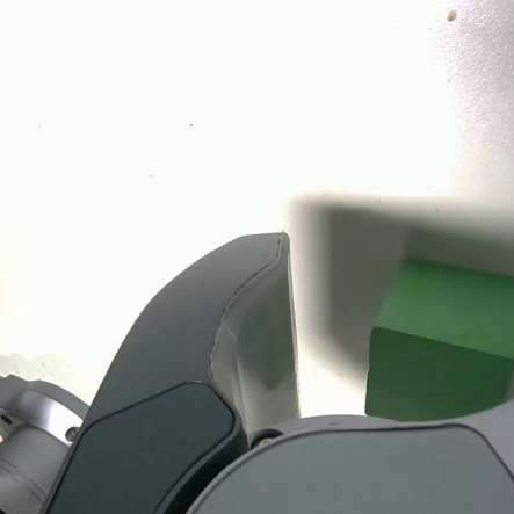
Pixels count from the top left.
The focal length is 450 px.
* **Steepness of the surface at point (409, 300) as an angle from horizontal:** 90°
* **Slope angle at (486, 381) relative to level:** 5°
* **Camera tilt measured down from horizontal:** 48°
